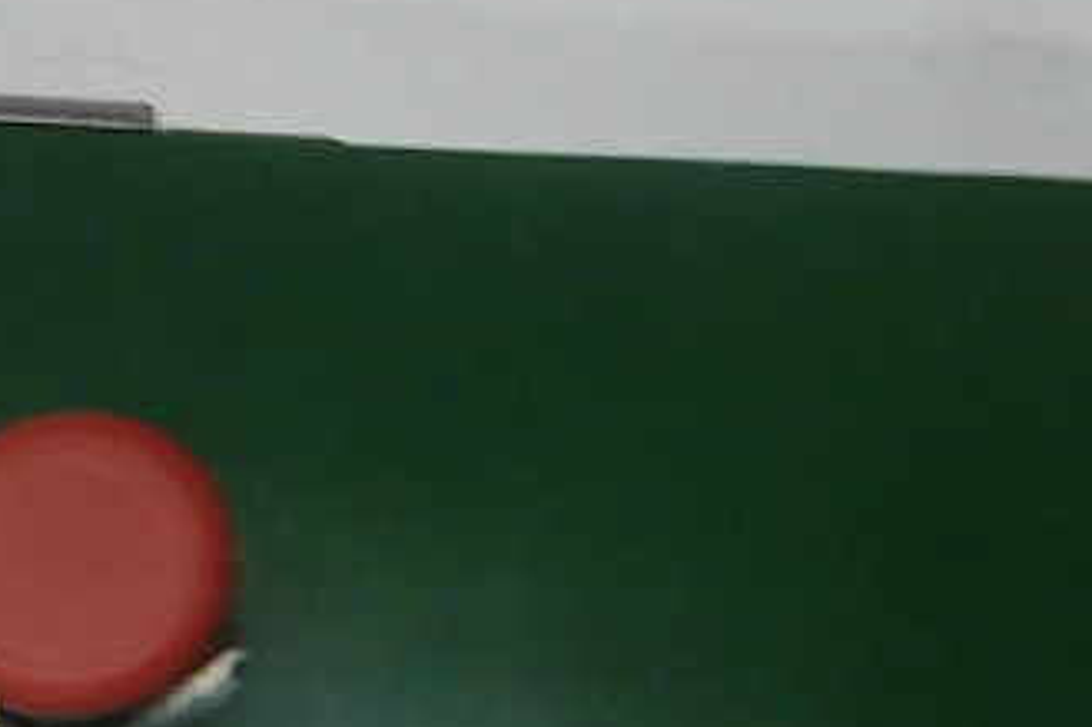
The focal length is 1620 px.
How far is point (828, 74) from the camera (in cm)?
38.1
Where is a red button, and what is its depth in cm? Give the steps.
Location: (74, 542)
Opposite edges: (71, 413), (71, 718)
Size in the image = 718 - 413 = 305 px
Physical size ≈ 4.3 cm
Distance from the camera = focal length · physical size / size in the image = 1620 · 4.3 / 305 = 22.8 cm
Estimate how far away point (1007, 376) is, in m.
0.291
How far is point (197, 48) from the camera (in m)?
0.367
